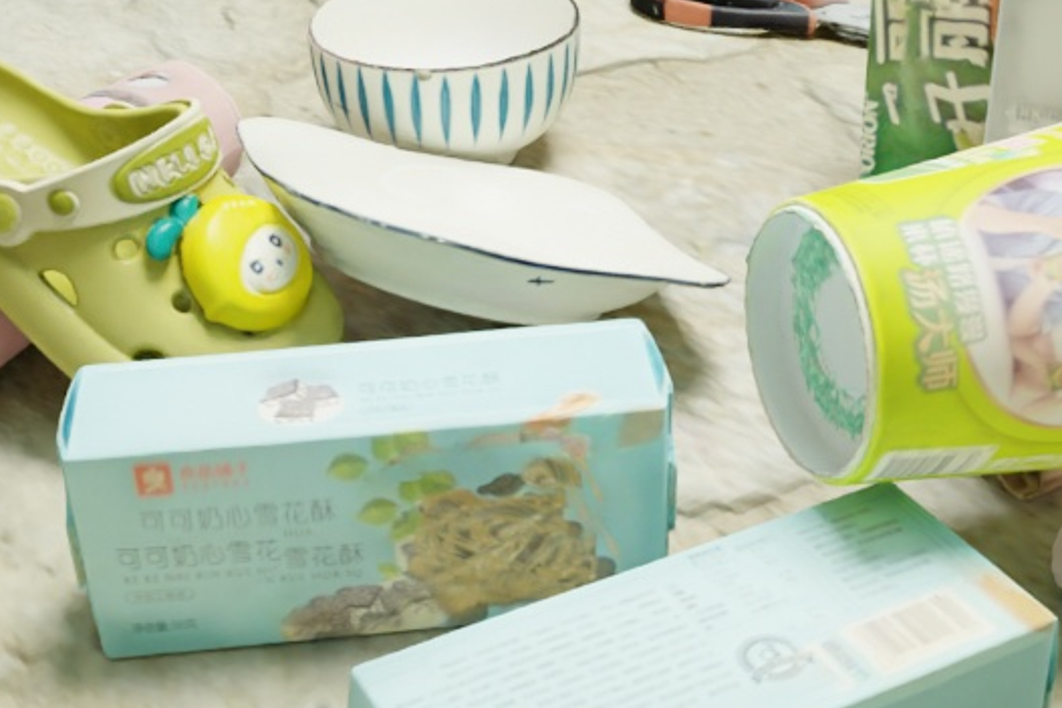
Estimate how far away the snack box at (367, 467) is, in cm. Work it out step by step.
Edge pixels: (67, 517), (676, 459)
Actual size ≈ 18.2 cm
Size in the image = √((676 − 67)² + (517 − 459)²) = 612 px
Focal length ≈ 1850 px
Depth = focal length × actual size / size in the image = 1850 × 18.2 / 612 = 55.0 cm
